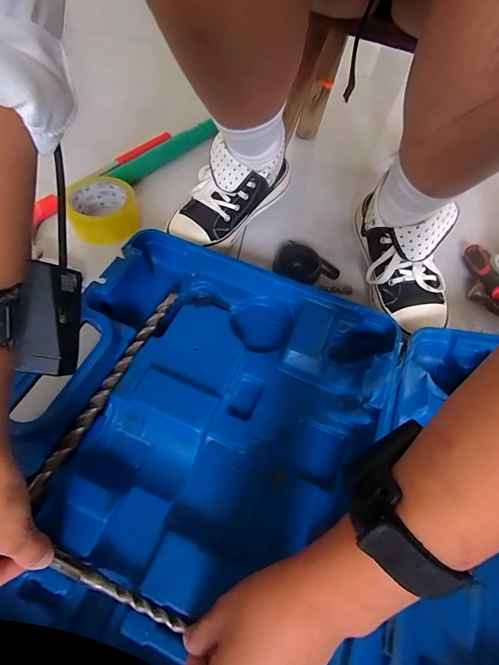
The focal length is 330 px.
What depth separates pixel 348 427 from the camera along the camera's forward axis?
362 millimetres

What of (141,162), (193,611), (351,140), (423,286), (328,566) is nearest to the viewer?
(328,566)

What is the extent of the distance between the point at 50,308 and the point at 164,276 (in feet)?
0.878

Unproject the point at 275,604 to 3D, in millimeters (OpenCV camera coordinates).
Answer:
(15, 165, 199)

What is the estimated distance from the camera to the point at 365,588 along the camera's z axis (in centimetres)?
17.3

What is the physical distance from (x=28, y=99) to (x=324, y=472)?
36.5 centimetres

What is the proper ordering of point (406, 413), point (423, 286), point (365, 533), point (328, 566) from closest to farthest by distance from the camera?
point (365, 533)
point (328, 566)
point (406, 413)
point (423, 286)

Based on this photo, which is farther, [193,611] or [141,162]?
[141,162]

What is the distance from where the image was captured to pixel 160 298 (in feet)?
1.464

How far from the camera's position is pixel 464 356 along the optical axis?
0.376m

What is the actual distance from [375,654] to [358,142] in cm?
78.7

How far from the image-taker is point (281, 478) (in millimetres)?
331

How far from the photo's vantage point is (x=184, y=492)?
32.5cm

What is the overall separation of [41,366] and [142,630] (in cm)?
22.3

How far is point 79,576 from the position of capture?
0.264 meters

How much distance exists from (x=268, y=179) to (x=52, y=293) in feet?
1.107

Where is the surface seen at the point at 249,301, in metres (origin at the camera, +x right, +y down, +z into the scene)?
(0.000, -0.042, 0.440)

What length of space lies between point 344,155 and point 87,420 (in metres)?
0.701

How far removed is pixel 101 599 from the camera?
27.8 centimetres

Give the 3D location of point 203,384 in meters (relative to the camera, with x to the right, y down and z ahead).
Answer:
(-0.050, 0.057, 0.357)

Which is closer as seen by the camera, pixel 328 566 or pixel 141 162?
pixel 328 566

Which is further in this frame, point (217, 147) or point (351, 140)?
point (351, 140)

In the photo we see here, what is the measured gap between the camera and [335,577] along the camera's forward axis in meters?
0.180
